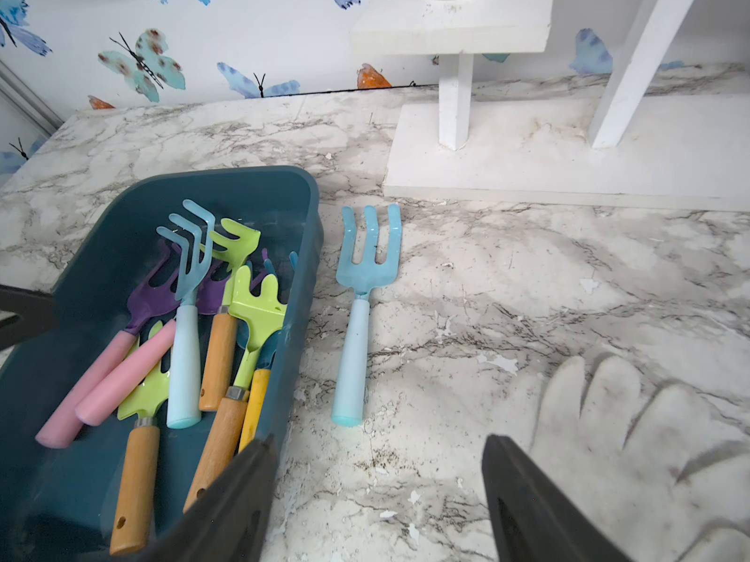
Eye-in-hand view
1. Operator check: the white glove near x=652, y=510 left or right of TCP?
Right
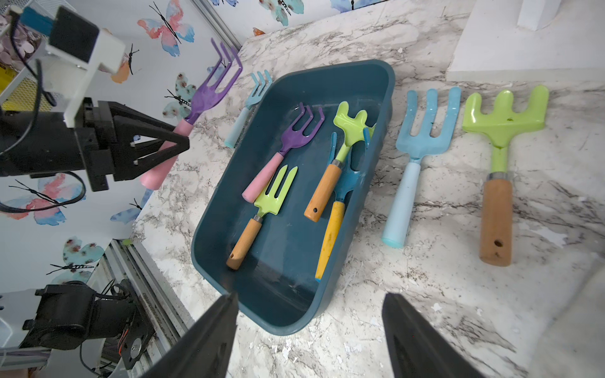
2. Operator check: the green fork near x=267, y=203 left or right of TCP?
Left
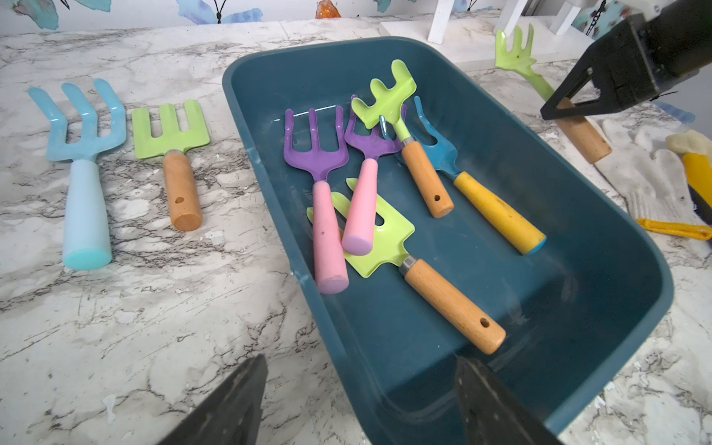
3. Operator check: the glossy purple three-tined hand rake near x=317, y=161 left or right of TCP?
Left
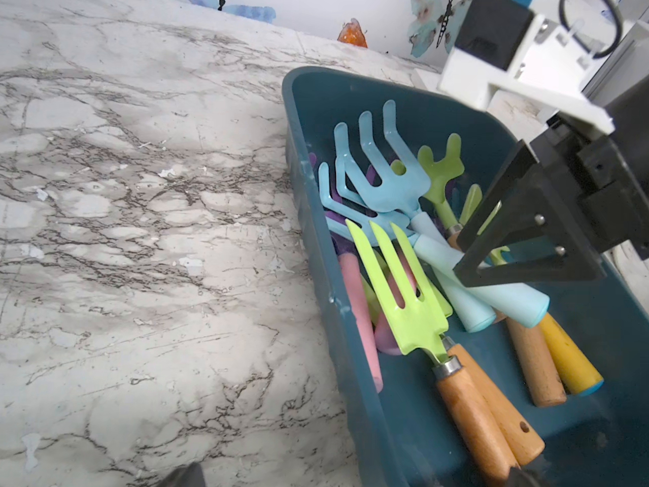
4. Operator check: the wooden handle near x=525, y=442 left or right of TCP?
Right
